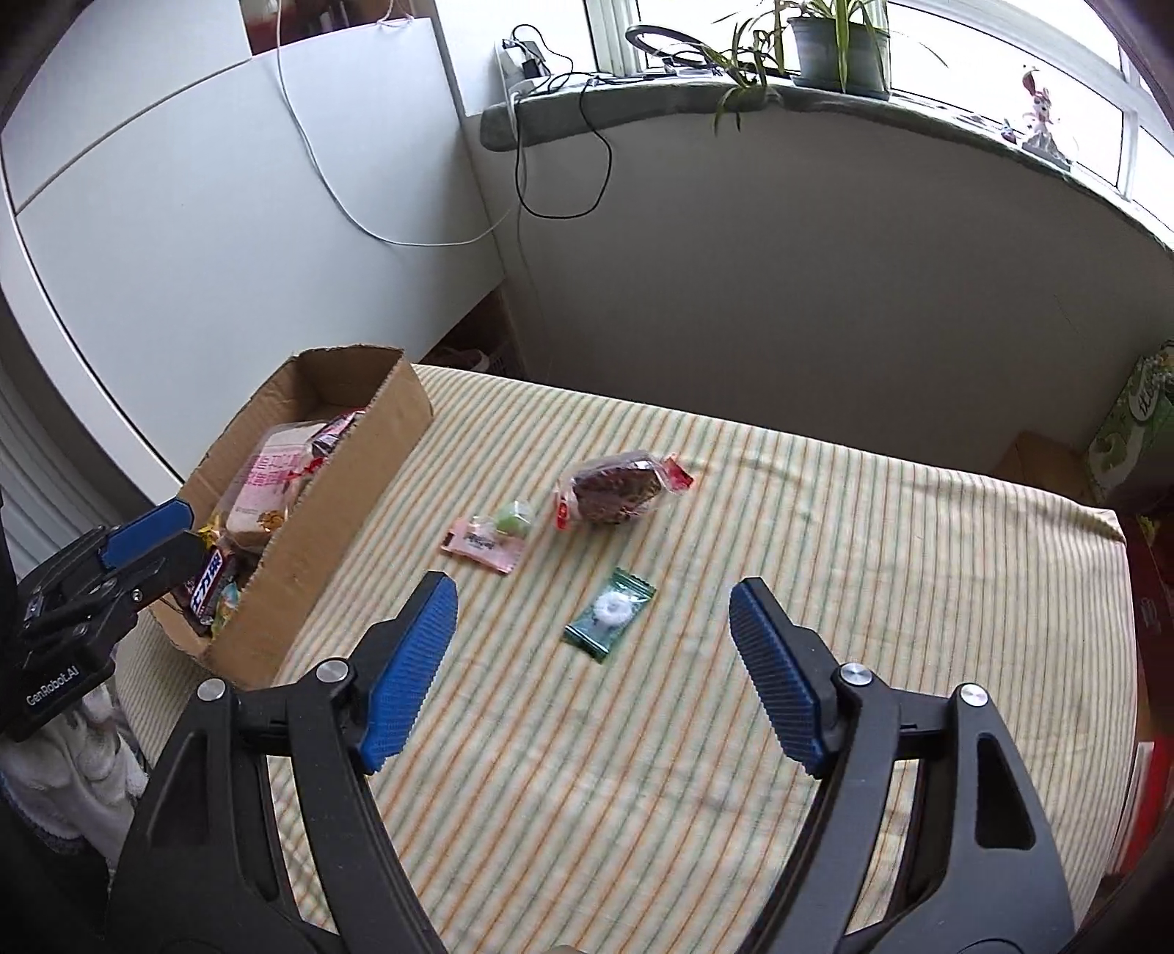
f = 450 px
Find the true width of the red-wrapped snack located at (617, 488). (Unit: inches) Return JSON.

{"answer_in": 1.4}

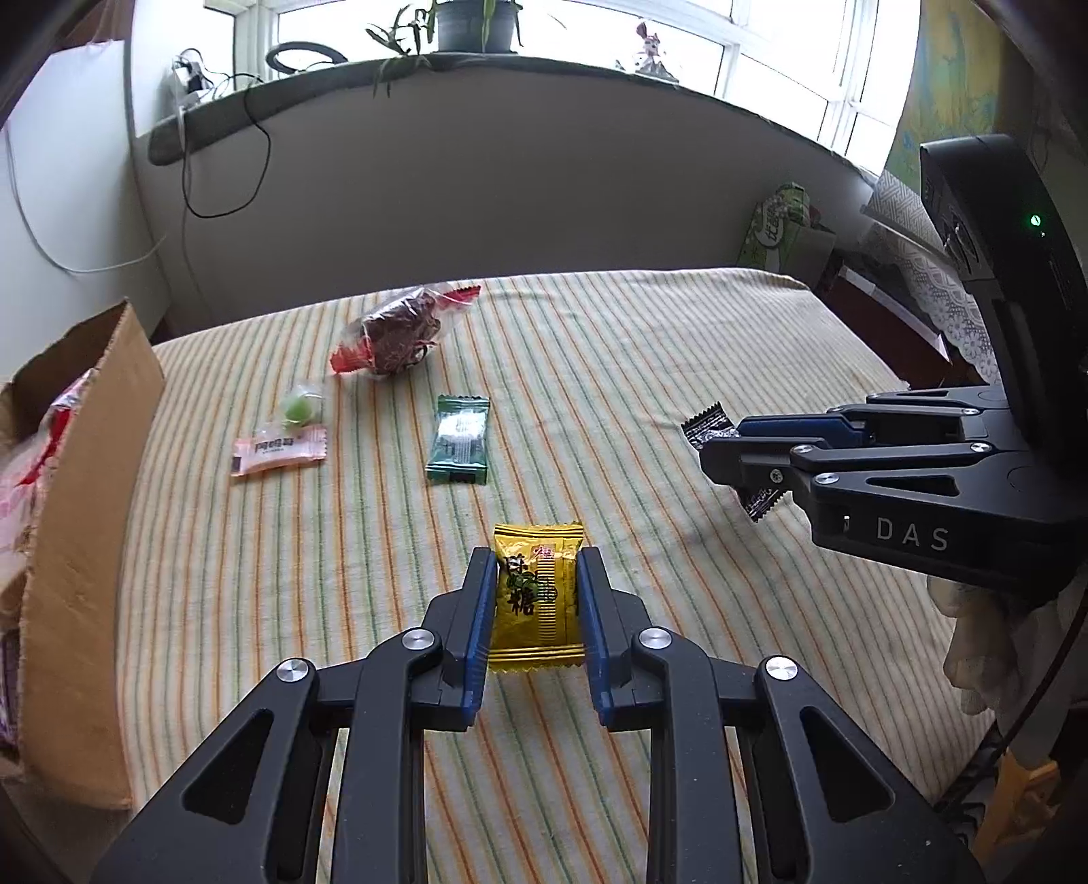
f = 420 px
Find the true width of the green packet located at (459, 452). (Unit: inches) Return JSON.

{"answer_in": 0.9}

